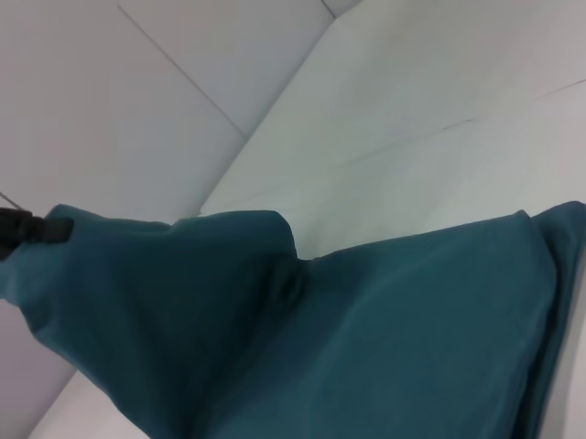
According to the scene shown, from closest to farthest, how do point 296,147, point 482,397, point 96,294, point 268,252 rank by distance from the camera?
point 482,397
point 96,294
point 268,252
point 296,147

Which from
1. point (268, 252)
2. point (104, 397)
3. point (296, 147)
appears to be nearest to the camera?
point (268, 252)

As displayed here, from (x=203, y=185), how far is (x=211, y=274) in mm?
602

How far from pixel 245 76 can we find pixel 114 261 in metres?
0.782

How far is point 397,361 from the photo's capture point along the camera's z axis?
0.363 meters

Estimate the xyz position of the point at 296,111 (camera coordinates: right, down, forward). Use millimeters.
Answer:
(-4, -199, 995)

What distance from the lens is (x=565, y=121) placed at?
1.394 ft

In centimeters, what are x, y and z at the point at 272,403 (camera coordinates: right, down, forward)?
(-2.0, 13.7, 41.9)

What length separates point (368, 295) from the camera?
43.6 cm

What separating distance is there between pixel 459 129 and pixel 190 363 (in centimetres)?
32.5

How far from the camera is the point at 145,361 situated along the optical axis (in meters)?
0.422

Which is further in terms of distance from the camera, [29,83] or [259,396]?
[29,83]

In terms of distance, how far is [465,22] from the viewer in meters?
0.712

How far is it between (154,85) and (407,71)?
1.615 feet

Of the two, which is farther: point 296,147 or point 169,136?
point 169,136

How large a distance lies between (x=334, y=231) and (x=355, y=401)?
22.9 centimetres

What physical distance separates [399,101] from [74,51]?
57.2 cm

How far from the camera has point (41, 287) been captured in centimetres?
39.2

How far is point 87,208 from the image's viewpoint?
914 mm

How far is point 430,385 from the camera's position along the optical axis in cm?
33.0

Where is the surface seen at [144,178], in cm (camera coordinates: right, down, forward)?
(-27.0, -7.5, 97.6)

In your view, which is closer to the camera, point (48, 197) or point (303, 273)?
point (303, 273)

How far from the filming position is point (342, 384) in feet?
1.261
